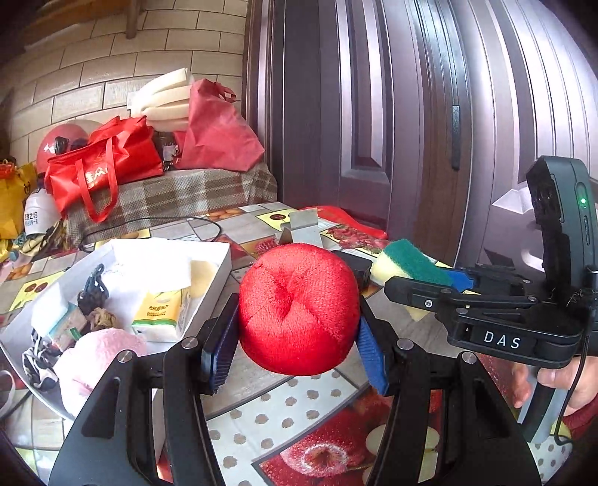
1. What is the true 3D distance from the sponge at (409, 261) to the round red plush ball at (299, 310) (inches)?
4.3 in
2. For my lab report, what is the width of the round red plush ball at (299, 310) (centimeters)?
5.4 cm
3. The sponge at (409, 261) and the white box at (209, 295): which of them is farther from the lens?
the white box
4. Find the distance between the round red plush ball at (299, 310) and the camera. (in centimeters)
9.4 cm
